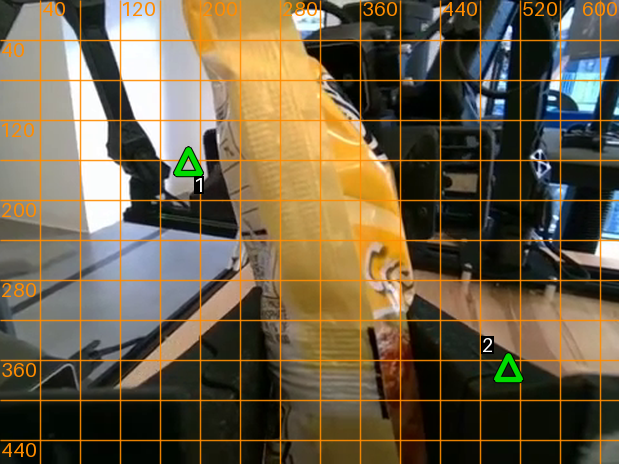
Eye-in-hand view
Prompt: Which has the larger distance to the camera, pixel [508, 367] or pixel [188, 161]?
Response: pixel [188, 161]

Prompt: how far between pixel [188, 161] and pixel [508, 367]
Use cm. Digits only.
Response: 392.3

